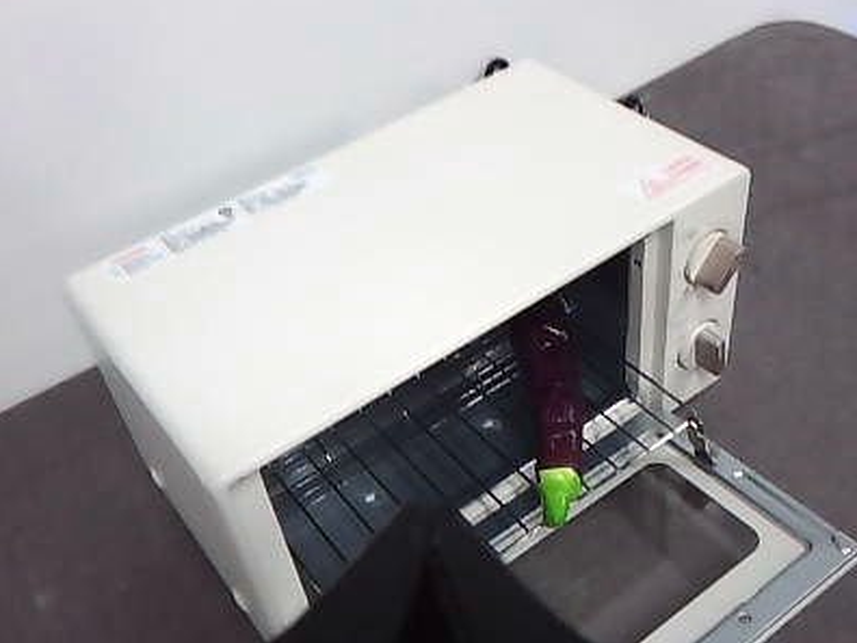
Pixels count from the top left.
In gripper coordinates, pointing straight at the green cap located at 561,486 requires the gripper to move down.
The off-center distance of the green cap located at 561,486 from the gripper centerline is 8 centimeters right.
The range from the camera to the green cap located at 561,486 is 56 centimeters.
